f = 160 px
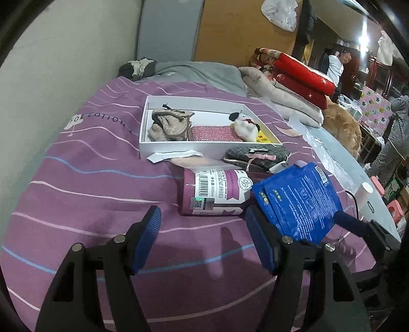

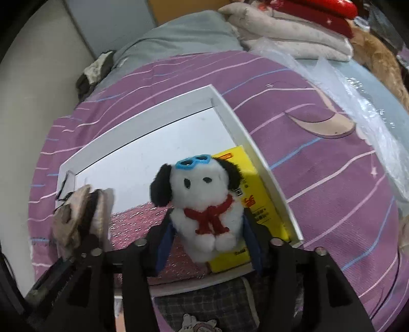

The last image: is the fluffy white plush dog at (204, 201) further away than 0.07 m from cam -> Yes.
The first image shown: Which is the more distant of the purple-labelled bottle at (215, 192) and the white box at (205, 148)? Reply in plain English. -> Of the purple-labelled bottle at (215, 192) and the white box at (205, 148), the more distant from the viewpoint is the white box.
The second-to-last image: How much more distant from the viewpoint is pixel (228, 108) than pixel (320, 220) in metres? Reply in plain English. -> The depth of pixel (228, 108) exceeds that of pixel (320, 220) by 0.260 m.
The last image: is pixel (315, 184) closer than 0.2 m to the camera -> Yes.
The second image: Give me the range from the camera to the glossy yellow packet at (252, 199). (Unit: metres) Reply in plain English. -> The glossy yellow packet at (252, 199) appears at a camera distance of 0.119 m.
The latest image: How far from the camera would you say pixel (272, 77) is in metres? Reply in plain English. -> The camera's distance to pixel (272, 77) comes out to 0.174 m.
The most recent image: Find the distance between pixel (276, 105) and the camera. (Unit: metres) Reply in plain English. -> Pixel (276, 105) appears at a camera distance of 0.155 m.
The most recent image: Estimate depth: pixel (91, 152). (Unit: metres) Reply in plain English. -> The distance between the lens and pixel (91, 152) is 0.180 m.
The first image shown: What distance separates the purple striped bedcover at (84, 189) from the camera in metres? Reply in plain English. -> By my estimate, the purple striped bedcover at (84, 189) is 0.132 m from the camera.
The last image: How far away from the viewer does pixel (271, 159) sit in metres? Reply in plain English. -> The camera sees pixel (271, 159) at a depth of 0.145 m.
